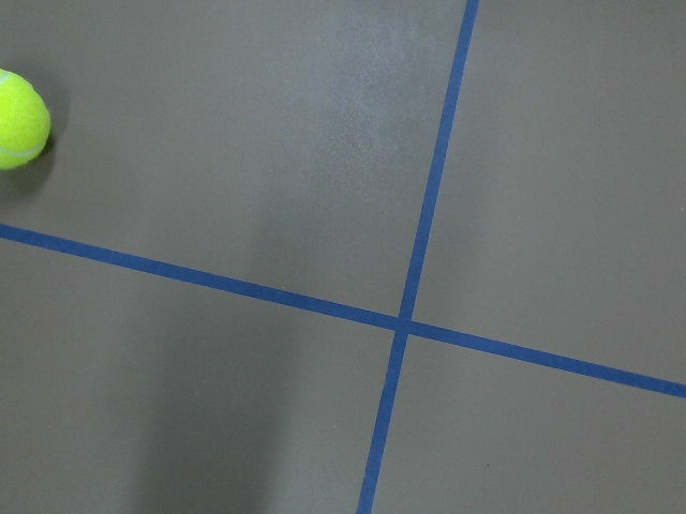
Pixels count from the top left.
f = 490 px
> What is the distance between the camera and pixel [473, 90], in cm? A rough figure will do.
41 cm
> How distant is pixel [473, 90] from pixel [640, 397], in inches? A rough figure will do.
11 in
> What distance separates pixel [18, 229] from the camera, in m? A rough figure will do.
0.36 m
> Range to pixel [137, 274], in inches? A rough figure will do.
14 in
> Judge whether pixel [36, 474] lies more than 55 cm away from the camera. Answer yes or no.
no
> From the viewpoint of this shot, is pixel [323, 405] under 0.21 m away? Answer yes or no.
no
